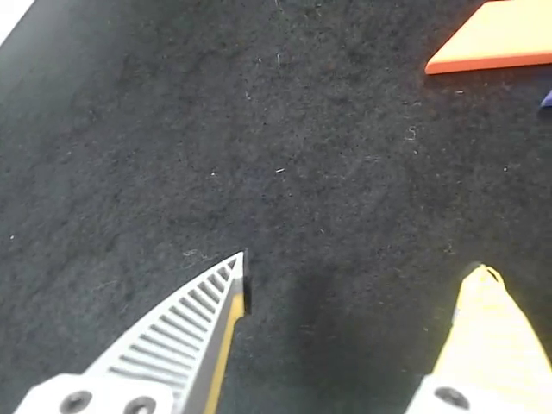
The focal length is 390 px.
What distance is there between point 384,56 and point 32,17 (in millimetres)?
167

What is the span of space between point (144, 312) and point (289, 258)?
0.059 meters

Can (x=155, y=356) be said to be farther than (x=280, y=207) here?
No

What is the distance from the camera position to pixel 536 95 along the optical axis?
0.151m

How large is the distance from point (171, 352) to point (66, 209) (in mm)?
102

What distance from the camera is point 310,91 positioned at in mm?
163

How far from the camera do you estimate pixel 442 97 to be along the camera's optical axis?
156 millimetres

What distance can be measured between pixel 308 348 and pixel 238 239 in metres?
0.047

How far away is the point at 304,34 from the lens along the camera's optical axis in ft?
0.557

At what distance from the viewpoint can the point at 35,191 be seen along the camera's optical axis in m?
0.167

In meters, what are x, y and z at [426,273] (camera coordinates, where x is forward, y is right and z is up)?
(0.141, 0.057, -0.026)

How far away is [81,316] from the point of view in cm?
15.2

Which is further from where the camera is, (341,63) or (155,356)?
(341,63)

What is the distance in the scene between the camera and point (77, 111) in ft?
0.571

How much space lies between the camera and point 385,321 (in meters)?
0.139

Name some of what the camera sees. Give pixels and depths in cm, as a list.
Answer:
- orange parallelogram [492, 43]: 15.1 cm

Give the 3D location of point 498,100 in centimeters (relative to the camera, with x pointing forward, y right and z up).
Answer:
(15.2, 9.0, 3.9)

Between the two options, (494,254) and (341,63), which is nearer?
(494,254)
